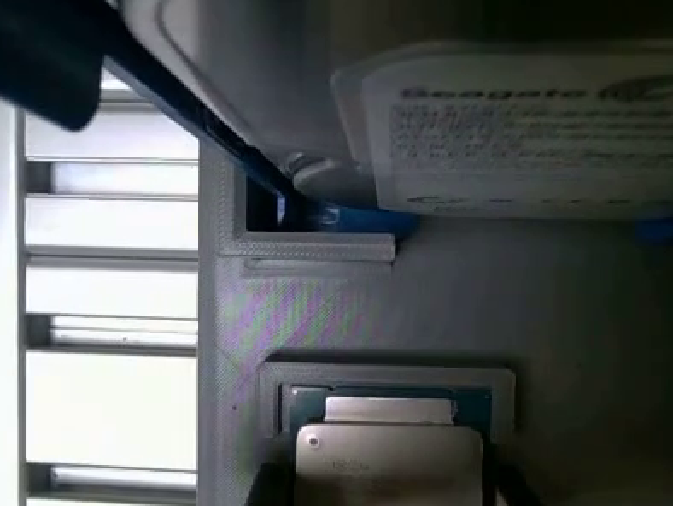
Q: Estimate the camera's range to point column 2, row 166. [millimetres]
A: 173 millimetres
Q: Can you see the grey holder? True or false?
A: True
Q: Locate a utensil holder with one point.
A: I don't see any utensil holder in this image.
